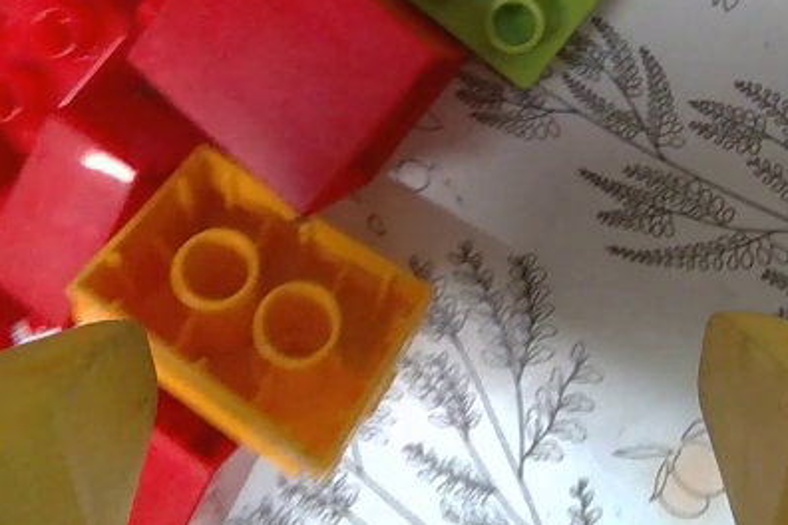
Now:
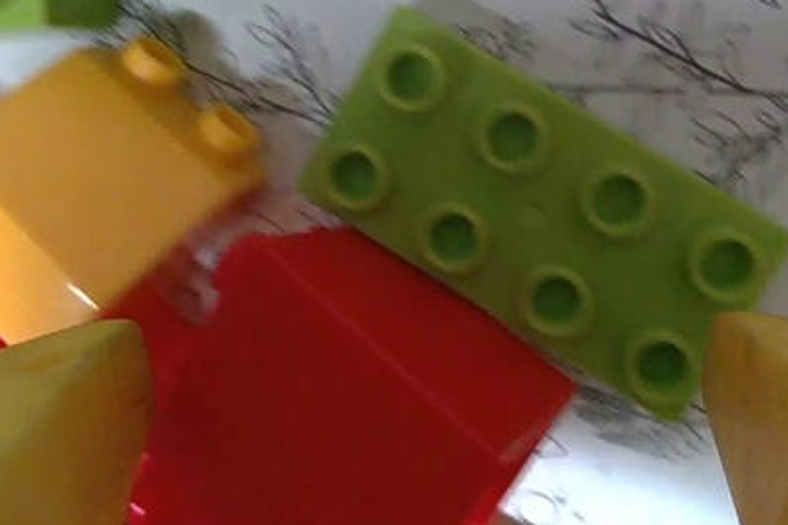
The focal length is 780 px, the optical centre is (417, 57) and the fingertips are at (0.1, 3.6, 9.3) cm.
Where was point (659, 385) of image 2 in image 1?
[512, 39]
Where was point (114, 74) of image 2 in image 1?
out of view
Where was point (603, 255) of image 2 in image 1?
out of view
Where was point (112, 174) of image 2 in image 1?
out of view
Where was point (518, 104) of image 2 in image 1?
out of view
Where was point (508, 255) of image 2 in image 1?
out of view
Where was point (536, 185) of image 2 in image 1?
out of view
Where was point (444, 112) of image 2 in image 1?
out of view
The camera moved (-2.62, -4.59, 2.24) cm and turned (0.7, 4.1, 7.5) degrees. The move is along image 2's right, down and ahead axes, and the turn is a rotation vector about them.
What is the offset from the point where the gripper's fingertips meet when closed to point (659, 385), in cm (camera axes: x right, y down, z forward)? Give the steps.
In image 1: (512, 39)
Lens distortion: small
Without the rotation = (512, 39) rotated by (-0.7, -4.1, -7.5) degrees = (453, 40)
Parallax in y = 40 - 385 = -345 px
Pixels from centre = 40 - 57 = -17 px
Depth = (focal length * move down - pixels from centre * move ahead) / parallax = (780 * (-4.59) - (-17) * 2.24) / (-345) = (-3580.2 - (-38.08)) / (-345) = -3542.12 / (-345) = 10.3 cm
Right of the camera = (x - centre x) * depth / focal length = (659 - 417) * 10.3 / 780 = 3.2 cm
Down from the camera = (y - centre y) * depth / focal length = (385 - 57) * 10.3 / 780 = 4.3 cm
From the fingertips = (right, down, depth) - fingertips = (3.2, 4.3, 10.3) - (0.1, 3.6, 9.3) = (3.1, 0.7, 1.0) cm
Between the fingers? maybe
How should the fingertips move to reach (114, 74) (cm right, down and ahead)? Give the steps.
In image 1: out of view, so can't triangulate
Depth by eye ~ 11.2 cm
Right of the camera = (x - centre x) * depth / focal length = (114 - 417) * 11.2 / 780 = -4.4 cm
Down from the camera = (y - centre y) * depth / focal length = (74 - 57) * 11.2 / 780 = 0.2 cm
From the fingertips = (right, down, depth) - fingertips = (-4.4, 0.2, 11.2) - (0.1, 3.6, 9.3) = (-4.5, -3.4, 1.9) cm
Between the fingers? no
